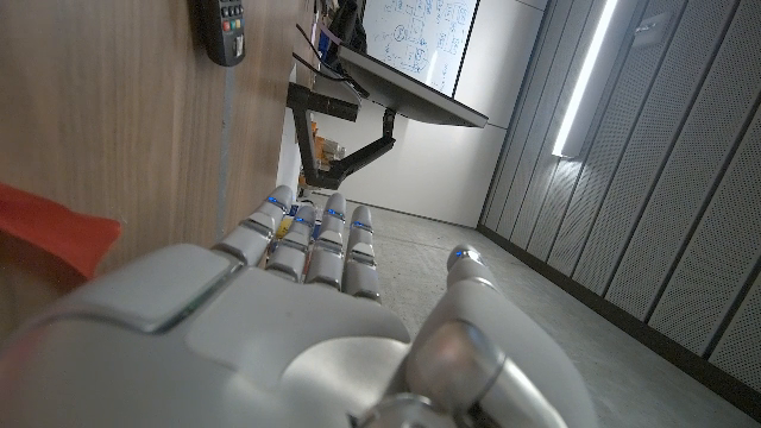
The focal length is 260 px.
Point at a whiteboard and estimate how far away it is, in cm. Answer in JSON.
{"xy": [416, 29], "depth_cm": 181.9}
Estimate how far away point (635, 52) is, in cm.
139.7
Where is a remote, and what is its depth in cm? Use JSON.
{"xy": [228, 49], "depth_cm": 20.6}
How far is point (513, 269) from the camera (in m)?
1.693
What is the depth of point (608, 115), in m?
1.481
